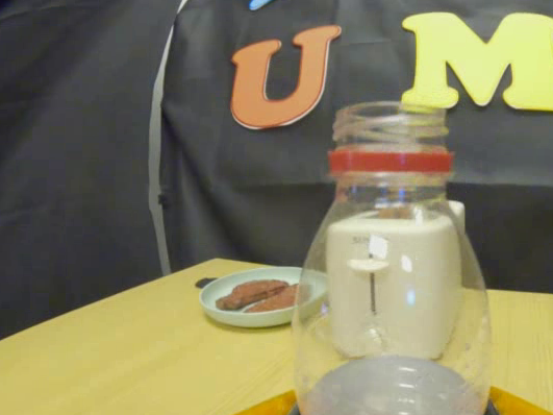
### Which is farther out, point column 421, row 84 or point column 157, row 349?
point column 421, row 84

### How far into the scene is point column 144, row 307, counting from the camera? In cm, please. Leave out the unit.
59.6

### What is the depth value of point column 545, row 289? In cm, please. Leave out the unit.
44.6

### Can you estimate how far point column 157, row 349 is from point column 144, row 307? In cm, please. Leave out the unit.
20.6

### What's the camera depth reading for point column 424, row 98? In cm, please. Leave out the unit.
59.7

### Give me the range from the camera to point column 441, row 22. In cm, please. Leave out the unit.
57.8

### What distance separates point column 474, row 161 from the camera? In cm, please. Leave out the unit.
53.4

